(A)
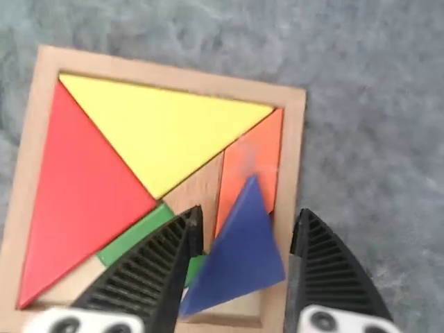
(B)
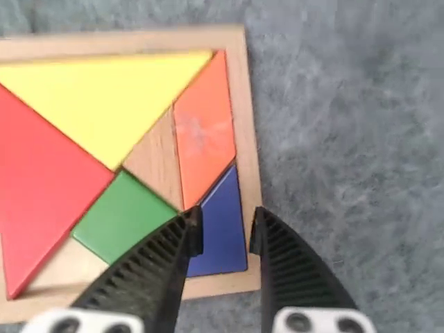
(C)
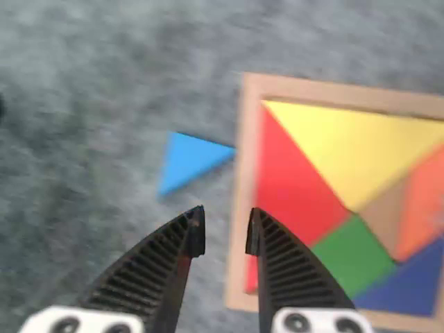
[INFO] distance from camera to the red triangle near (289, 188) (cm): 17.2
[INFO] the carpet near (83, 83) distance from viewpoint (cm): 18.0
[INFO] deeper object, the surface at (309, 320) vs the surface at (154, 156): surface at (154, 156)
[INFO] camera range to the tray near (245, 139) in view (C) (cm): 17.2
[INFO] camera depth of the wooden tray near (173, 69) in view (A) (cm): 15.0
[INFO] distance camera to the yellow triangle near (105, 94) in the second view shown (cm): 14.3
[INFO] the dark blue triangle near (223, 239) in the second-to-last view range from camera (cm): 14.8
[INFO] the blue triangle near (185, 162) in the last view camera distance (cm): 17.7
